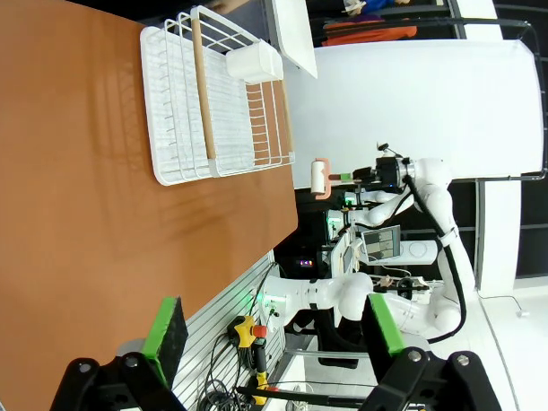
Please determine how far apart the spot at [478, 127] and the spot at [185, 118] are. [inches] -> 78.0 in
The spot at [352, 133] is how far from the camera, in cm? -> 210.8 cm
